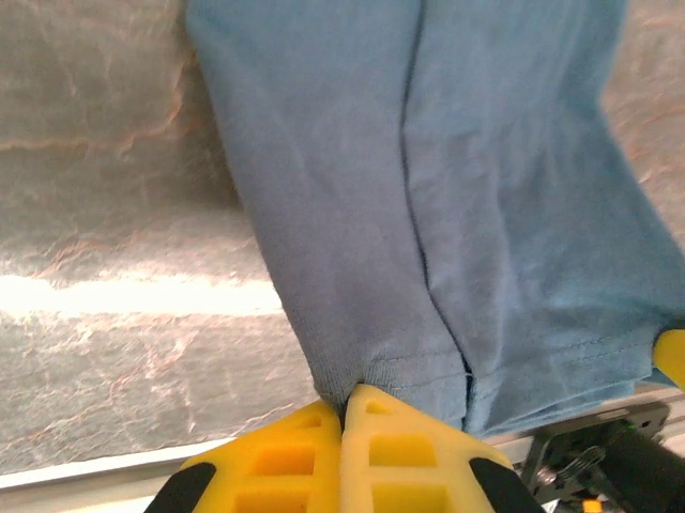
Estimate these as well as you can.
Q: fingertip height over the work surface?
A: The tips are 3.3 inches up.
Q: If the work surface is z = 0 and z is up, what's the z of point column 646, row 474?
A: It's 1.9 inches up.
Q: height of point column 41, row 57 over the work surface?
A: It's 0.0 inches up.
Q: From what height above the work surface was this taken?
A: It's 5.9 inches up.
